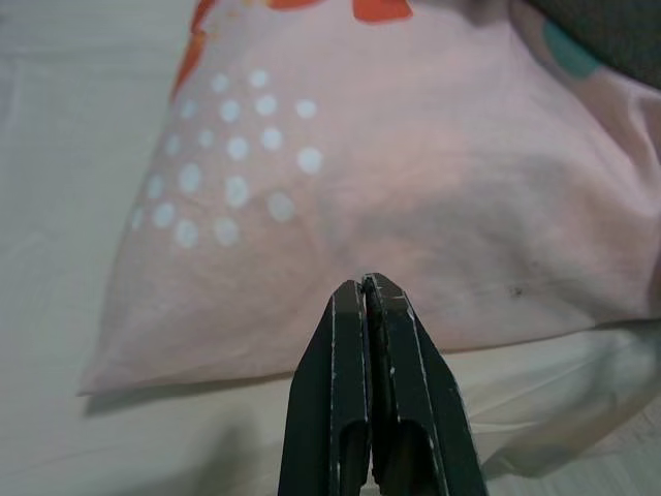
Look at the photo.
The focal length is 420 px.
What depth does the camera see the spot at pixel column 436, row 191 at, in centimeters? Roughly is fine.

21 cm.

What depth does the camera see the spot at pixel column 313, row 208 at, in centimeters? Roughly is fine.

21 cm.

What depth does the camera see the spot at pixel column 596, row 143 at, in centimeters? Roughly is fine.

23 cm.

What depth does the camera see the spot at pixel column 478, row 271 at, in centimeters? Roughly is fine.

23 cm.

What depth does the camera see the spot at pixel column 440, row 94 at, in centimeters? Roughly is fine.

23 cm.

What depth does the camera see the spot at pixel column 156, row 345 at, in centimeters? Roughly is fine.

22 cm.

